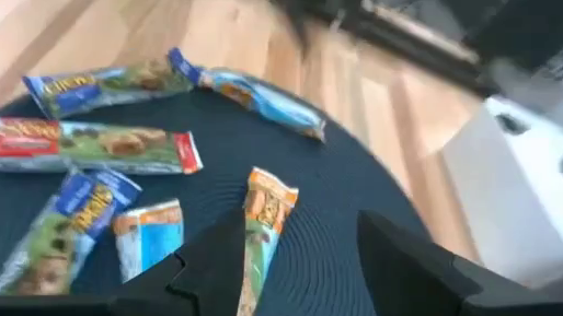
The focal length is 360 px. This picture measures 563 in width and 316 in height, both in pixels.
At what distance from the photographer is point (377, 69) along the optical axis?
524 millimetres

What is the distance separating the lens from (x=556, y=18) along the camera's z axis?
3390mm

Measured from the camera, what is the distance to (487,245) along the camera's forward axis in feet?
1.154

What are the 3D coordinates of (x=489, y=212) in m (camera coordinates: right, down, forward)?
(0.206, 0.055, 0.360)

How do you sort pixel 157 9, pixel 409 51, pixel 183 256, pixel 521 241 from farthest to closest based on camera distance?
1. pixel 409 51
2. pixel 157 9
3. pixel 521 241
4. pixel 183 256

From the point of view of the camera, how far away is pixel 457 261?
0.073m

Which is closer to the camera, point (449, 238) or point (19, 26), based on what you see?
point (19, 26)

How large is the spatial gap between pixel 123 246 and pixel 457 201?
35.1 cm

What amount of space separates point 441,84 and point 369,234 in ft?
1.859

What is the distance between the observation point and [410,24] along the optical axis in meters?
0.667

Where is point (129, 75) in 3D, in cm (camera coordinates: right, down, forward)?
(-11.3, -6.1, 26.2)

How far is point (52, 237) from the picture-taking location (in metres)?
0.172

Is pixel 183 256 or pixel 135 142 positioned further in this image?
pixel 135 142

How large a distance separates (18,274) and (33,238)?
1.9 centimetres

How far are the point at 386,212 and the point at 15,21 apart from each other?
355 mm

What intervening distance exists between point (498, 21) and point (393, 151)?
4.094 m

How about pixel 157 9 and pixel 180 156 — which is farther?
pixel 157 9

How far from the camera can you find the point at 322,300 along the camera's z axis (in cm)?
24.6

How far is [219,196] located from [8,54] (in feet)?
0.627

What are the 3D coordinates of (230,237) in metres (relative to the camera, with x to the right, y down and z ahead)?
(-0.012, 0.019, 0.083)

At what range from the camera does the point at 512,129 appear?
0.462 meters

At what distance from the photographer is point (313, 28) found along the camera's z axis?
0.512 meters

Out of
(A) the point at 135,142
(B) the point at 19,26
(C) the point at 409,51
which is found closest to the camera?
(A) the point at 135,142
